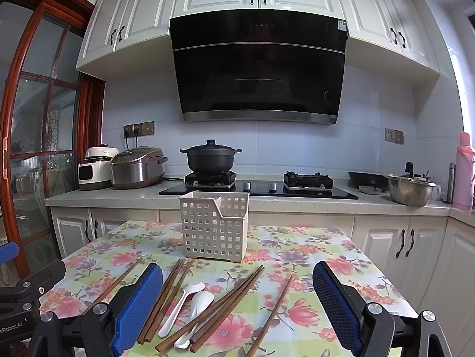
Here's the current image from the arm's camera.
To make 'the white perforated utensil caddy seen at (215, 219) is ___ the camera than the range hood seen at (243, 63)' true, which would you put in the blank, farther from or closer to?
closer to
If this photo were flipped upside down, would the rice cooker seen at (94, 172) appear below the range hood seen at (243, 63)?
no
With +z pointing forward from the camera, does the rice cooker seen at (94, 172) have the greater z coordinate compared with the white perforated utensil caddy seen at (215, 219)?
yes
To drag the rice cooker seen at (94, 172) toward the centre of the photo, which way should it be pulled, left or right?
right
